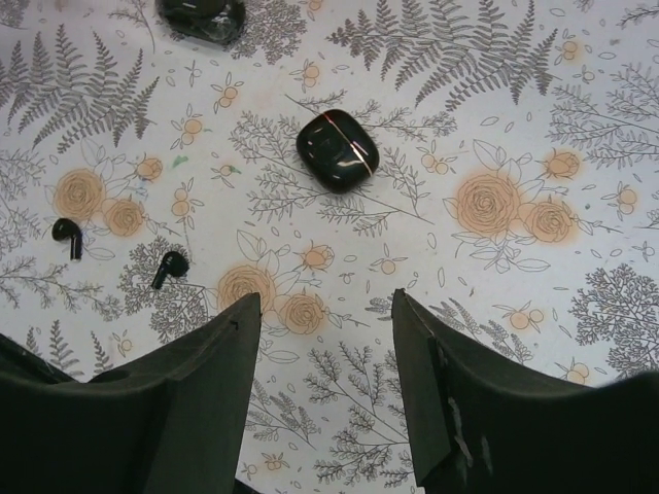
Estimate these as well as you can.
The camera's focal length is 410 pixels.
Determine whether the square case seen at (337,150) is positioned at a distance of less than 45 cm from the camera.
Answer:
yes
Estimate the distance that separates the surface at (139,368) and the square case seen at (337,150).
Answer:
20.1 cm
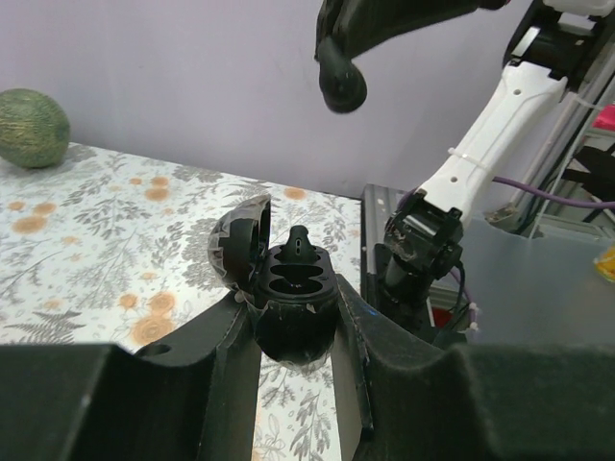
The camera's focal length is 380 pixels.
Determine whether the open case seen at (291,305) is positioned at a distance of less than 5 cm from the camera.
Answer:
no
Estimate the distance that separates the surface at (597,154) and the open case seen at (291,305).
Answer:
171.9 cm
